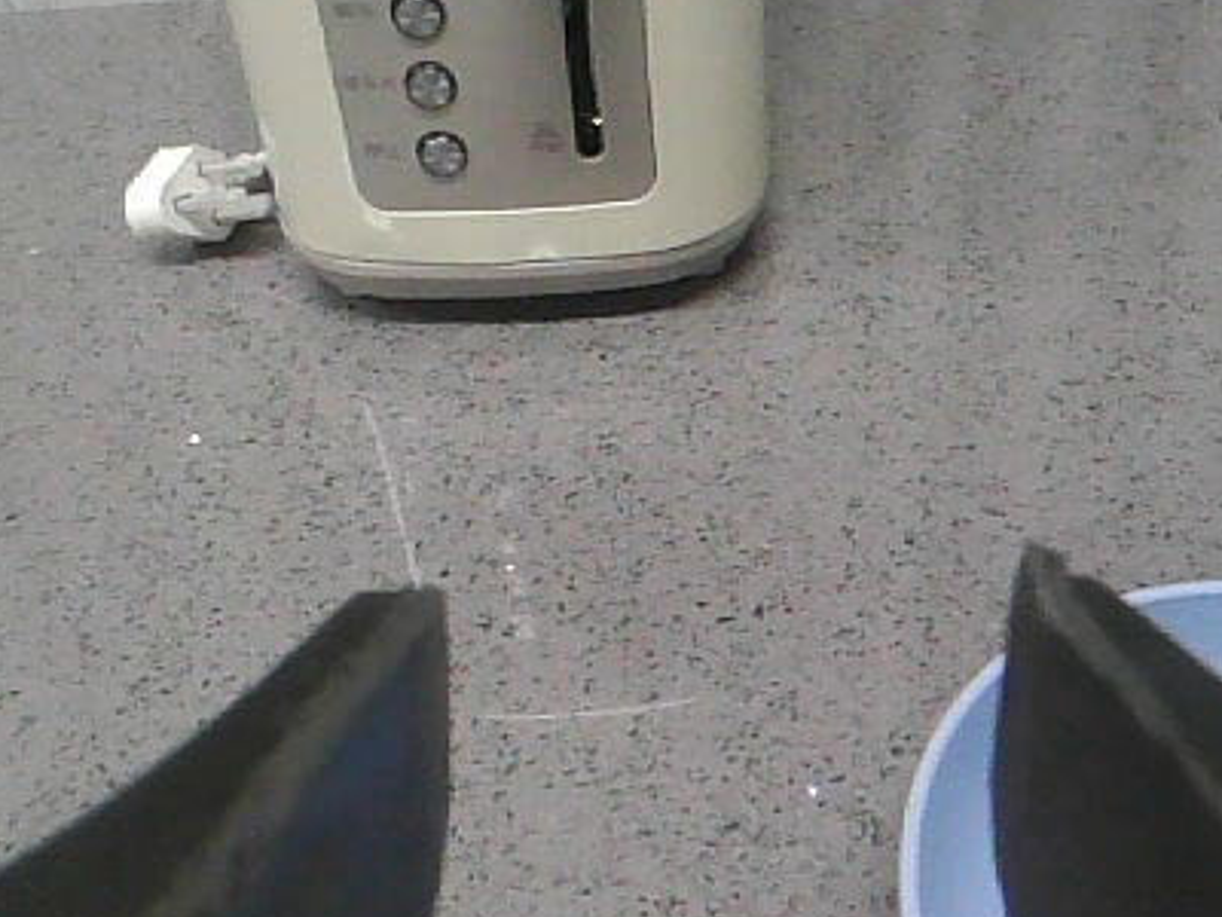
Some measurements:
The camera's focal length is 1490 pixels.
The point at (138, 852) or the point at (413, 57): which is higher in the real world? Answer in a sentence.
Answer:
The point at (138, 852) is higher.
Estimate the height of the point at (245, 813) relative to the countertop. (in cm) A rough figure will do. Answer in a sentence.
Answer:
It's 20 centimetres up.
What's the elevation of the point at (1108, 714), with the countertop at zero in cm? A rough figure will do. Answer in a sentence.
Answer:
Its height is 19 centimetres.
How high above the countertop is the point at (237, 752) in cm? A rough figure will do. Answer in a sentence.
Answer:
Its height is 20 centimetres.
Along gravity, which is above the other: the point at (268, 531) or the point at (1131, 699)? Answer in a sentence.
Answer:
It's the point at (1131, 699).
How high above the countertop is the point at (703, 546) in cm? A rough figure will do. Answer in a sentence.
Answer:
Its height is 0 centimetres.
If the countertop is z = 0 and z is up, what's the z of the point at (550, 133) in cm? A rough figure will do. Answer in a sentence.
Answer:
It's 7 centimetres up.
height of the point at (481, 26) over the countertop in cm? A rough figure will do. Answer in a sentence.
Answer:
Its height is 10 centimetres.
